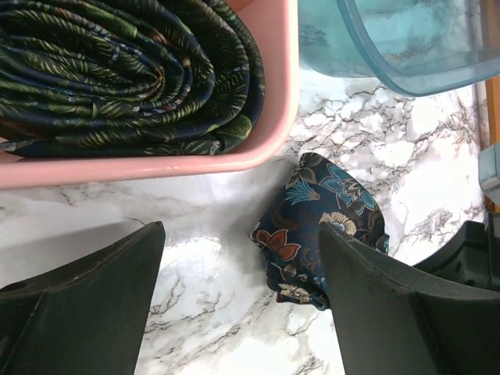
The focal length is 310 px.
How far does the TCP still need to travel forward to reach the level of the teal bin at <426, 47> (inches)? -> 10.0 in
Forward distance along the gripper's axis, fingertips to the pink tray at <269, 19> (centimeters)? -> 3.8 cm
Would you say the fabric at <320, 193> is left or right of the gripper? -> right
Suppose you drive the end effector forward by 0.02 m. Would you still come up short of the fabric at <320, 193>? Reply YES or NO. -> YES
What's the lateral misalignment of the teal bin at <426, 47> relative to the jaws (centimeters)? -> right 19.8 cm
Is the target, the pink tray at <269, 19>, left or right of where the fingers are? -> right
